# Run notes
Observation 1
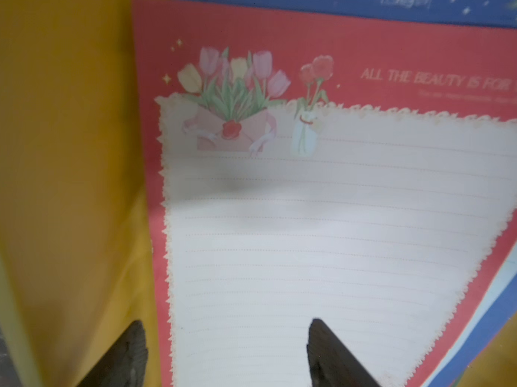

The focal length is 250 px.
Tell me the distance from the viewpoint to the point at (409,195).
The point at (409,195) lies at roughly 12.1 centimeters from the camera.

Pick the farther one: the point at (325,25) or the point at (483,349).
Looking at the point at (325,25) and the point at (483,349), the one further back is the point at (483,349).

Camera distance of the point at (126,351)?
The range from the camera to the point at (126,351) is 7.3 centimeters.

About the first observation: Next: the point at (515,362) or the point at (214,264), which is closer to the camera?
Of the point at (214,264) and the point at (515,362), the one nearer the lens is the point at (214,264).

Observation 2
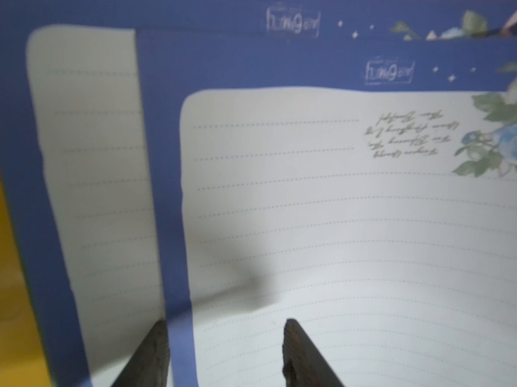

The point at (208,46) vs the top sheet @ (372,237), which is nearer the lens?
Of the two, the point at (208,46) and the top sheet @ (372,237), the one nearest the camera is the point at (208,46).

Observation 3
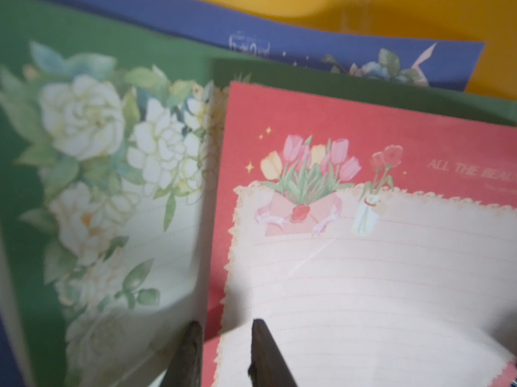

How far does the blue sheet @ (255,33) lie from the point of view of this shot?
The blue sheet @ (255,33) sits 7.3 centimeters from the camera.

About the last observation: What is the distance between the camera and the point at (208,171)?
The camera's distance to the point at (208,171) comes out to 7.3 centimeters.

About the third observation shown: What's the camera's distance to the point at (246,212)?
The point at (246,212) lies at roughly 8.3 centimeters from the camera.

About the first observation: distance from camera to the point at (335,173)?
The point at (335,173) is at a depth of 11.4 centimeters.

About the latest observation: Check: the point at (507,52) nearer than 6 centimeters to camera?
No

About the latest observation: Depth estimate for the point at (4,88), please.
The range from the camera to the point at (4,88) is 4.0 centimeters.

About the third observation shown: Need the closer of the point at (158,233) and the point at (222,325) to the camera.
Between the point at (158,233) and the point at (222,325), the one closer to the camera is the point at (158,233).

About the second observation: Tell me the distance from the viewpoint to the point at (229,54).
Looking through the camera, the point at (229,54) is about 7.0 centimeters away.

